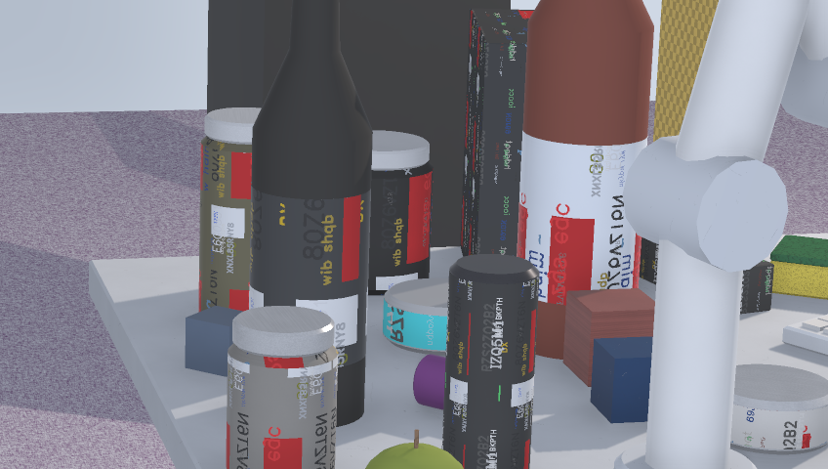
distance from camera to the cube at (x=622, y=378)	4.9 feet
Distance (the point at (x=292, y=445), the jar at (x=281, y=390))	0.1 feet
the jar at (x=281, y=390) depth estimate	4.4 feet
range to the can at (x=779, y=409)	4.7 feet
the point at (x=292, y=445)-the point at (x=391, y=330) closer to camera	The point at (x=292, y=445)
less depth (the point at (x=718, y=291) vs the point at (x=581, y=86))	The point at (x=718, y=291)
distance from camera to the point at (x=272, y=437)	4.4 feet
